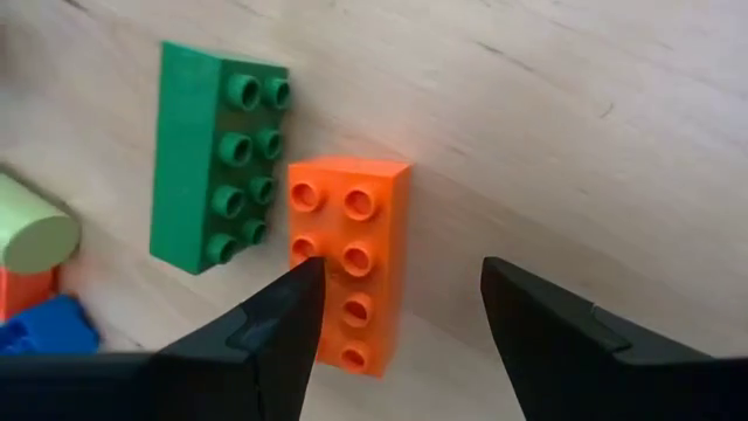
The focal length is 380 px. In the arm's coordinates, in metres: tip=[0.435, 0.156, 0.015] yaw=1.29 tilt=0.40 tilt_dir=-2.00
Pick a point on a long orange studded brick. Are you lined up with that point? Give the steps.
Long orange studded brick: at (350, 263)
Spot straight below the gripper: (423, 256)
Gap right in the picture: about -0.014 m
Gap up in the picture: about 0.005 m
Picture right, in the arm's axes = (cos(yaw), sin(yaw)) = (cos(1.29), sin(1.29)) = (0.277, 0.961)
Picture up, in the arm's axes = (-sin(yaw), cos(yaw)) = (-0.961, 0.277)
Move = gap right * picture right + gap up * picture up = -0.014 * (0.277, 0.961) + 0.005 * (-0.961, 0.277) = (-0.009, -0.012) m
Target = tip + move = (0.435, 0.156) + (-0.009, -0.012) = (0.426, 0.144) m
Length of the move = sqrt((-0.009)^2 + (-0.012)^2) = 0.015 m
Lined up (within 0.02 m)? 0.015 < 0.02, so yes
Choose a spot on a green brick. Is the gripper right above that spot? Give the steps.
Green brick: at (219, 158)
Spot straight below the gripper: (423, 256)
Gap right in the picture: about -0.051 m
Gap up in the picture: about 0.032 m
Picture right, in the arm's axes = (cos(yaw), sin(yaw)) = (cos(1.29), sin(1.29)) = (0.277, 0.961)
Picture up, in the arm's axes = (-sin(yaw), cos(yaw)) = (-0.961, 0.277)
Move = gap right * picture right + gap up * picture up = -0.051 * (0.277, 0.961) + 0.032 * (-0.961, 0.277) = (-0.045, -0.040) m
Target = tip + move = (0.435, 0.156) + (-0.045, -0.040) = (0.390, 0.116) m
Length of the move = sqrt((-0.045)^2 + (-0.040)^2) = 0.060 m
Lined up (within 0.02 m)? 0.060 >= 0.02, so no
